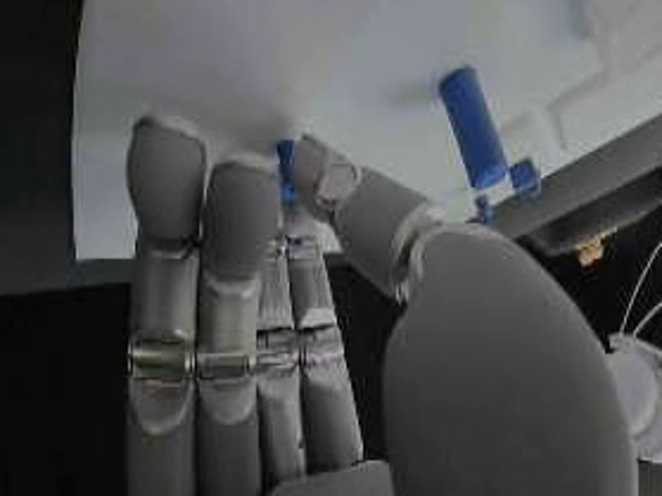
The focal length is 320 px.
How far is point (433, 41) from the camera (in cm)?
11.0
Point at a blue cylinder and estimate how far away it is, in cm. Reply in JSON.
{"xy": [478, 141], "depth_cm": 11.1}
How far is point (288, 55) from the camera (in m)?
0.097
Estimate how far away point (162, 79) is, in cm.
8.3
